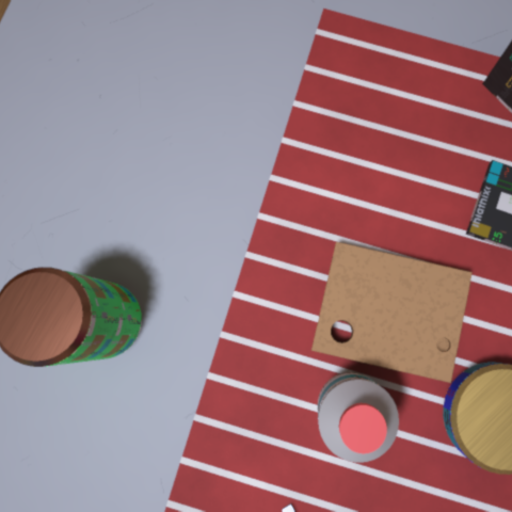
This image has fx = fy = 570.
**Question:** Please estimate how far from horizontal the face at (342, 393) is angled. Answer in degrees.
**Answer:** About 57°.

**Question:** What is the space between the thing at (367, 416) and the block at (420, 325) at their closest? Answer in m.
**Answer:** About 0.01 m.

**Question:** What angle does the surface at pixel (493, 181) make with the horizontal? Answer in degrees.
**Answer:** About 1°.

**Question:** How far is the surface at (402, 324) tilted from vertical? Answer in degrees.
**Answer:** About 90°.

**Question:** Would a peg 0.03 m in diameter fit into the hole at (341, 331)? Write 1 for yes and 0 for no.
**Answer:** 0

